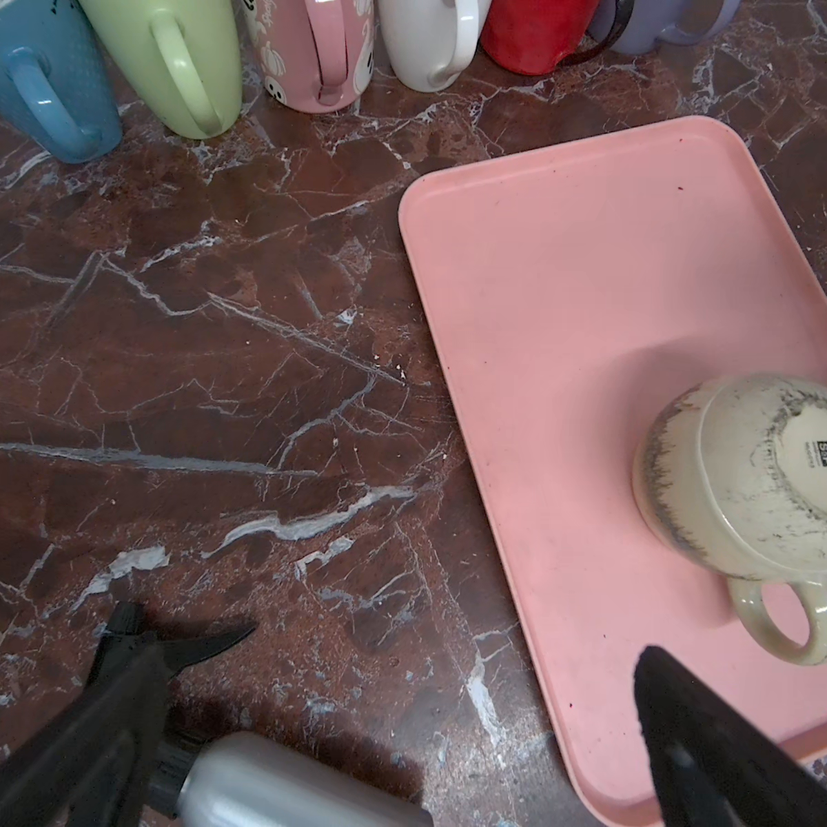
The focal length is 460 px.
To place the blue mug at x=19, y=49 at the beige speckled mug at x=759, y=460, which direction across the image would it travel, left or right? Right.
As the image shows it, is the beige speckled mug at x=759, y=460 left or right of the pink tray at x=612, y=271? Right.
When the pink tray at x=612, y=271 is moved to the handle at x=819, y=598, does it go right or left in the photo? Right.
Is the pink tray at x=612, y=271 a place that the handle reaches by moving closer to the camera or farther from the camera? Farther.
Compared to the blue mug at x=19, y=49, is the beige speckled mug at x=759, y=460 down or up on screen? Down.
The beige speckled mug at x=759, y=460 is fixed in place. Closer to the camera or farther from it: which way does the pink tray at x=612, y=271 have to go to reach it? Closer.
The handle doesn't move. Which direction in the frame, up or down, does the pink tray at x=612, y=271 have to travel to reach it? Down.
